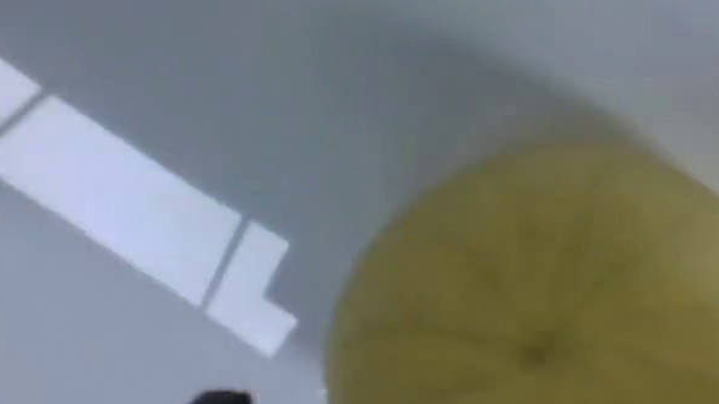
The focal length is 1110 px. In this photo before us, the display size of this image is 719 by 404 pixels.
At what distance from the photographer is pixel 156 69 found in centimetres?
15.3

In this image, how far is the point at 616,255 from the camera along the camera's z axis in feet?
0.426

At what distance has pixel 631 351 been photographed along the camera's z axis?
13.0cm

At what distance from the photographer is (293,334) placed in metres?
0.163

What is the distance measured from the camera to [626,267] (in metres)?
0.130

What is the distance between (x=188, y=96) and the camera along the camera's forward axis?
15.3 cm

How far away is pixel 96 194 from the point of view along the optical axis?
16.3cm

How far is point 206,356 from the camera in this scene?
0.551 ft
